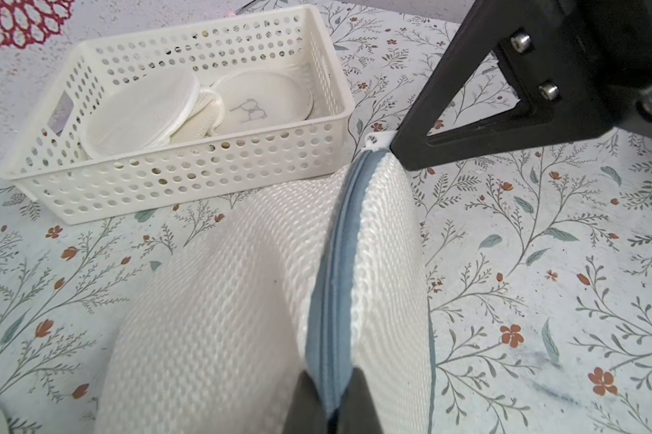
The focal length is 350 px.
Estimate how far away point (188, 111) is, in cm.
42.5
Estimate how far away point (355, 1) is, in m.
0.740
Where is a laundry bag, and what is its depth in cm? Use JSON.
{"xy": [297, 289], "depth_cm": 10.5}
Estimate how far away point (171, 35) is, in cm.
51.0
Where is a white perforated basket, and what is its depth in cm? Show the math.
Pixel: (86, 187)
Edges: (16, 145), (345, 80)
Size in pixels = √((345 − 16)² + (145 − 80)²) = 335 px
Physical size ≈ 33.6 cm
Distance = focal length × physical size / size in pixels = 350 × 33.6 / 335 = 35.1 cm
